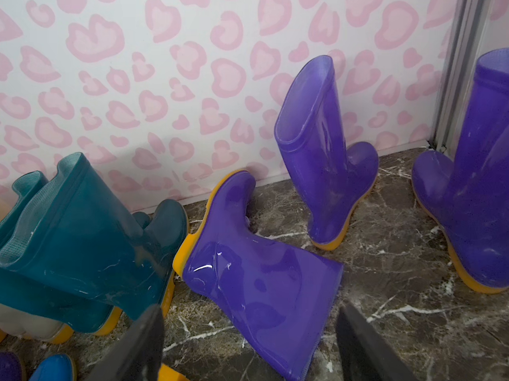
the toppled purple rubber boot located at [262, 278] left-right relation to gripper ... right
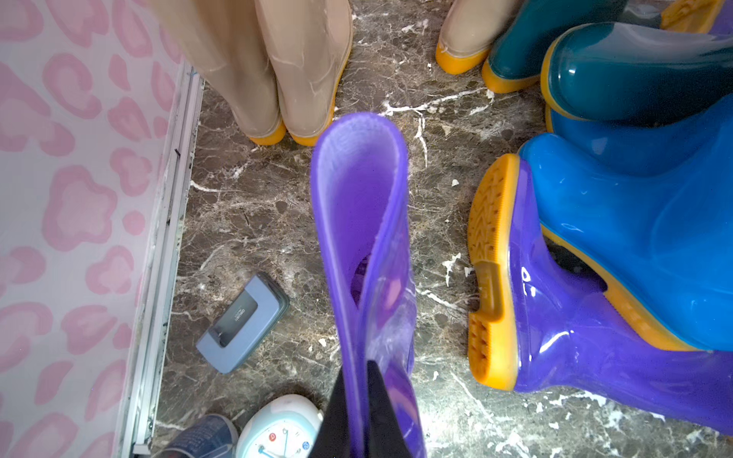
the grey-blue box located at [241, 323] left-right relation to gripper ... left
